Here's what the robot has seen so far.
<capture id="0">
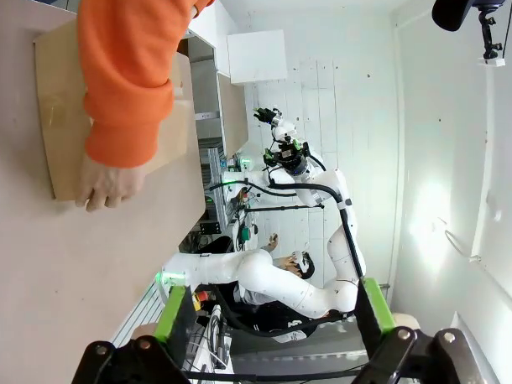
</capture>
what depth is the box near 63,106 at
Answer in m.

0.34

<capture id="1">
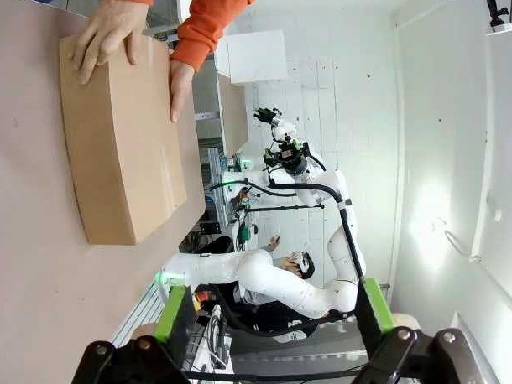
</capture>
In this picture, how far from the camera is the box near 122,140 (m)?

0.43

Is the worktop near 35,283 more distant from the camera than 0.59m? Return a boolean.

False

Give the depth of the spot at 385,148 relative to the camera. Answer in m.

3.13

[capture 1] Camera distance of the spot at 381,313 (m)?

0.11

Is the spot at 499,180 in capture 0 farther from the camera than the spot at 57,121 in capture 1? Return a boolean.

True

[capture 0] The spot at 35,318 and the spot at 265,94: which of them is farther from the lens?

spot at 265,94

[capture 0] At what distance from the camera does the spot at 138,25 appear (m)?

0.24

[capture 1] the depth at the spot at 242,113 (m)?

2.70

